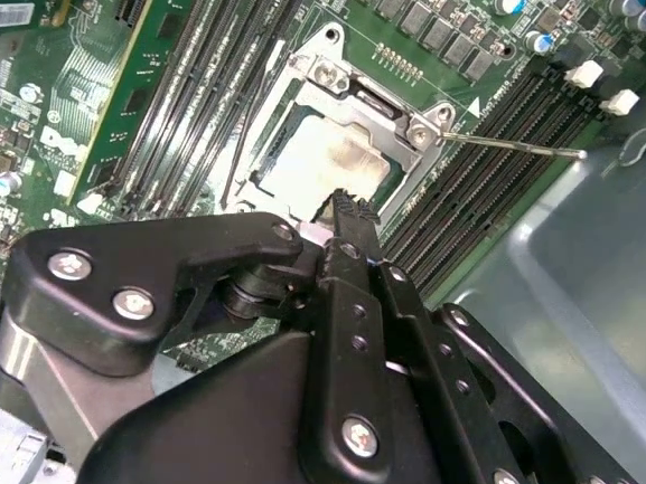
The point at <602, 402> — depth in cm? Round it. Say it as you would aloud.
Answer: Fourteen centimetres.
distance camera the point at <592, 267>
In cm, please. Round it. Say it as you would aloud.
Answer: Seventeen centimetres.
For this image, is the camera closer to the point at <223, 392> or not, when compared with the point at <231, 315>? Return a boolean.
Answer: True
How much more distant from the viewpoint is the point at <316, 87> than the point at <486, 358> in cm? Round it. Say it as you would aloud.
Answer: Seven centimetres.
Please report the distance between the lens and the point at <581, 445>. In cm, please. Round it. Say it as you would aloud.
Answer: Nine centimetres.
Tell me how far it is between the point at <602, 402> and the point at <316, 87>. In cm, please. Round it. Say it as you would aloud.
Answer: Fifteen centimetres.
